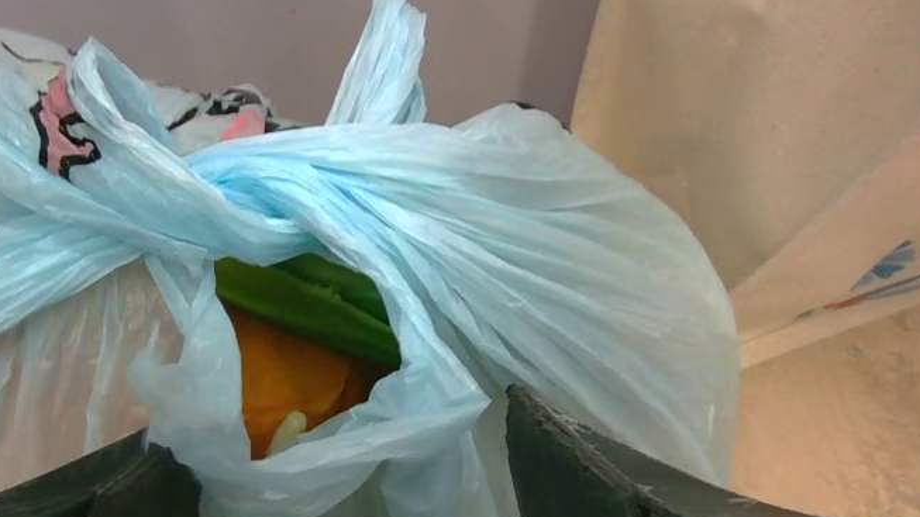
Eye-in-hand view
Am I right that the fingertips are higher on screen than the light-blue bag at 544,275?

No.

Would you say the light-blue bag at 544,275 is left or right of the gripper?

Relative to the gripper, the light-blue bag at 544,275 is on the right.

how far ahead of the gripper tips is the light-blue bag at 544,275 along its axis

In the pointing direction, the distance still to close between the jaws and the light-blue bag at 544,275 is 1.1 centimeters.

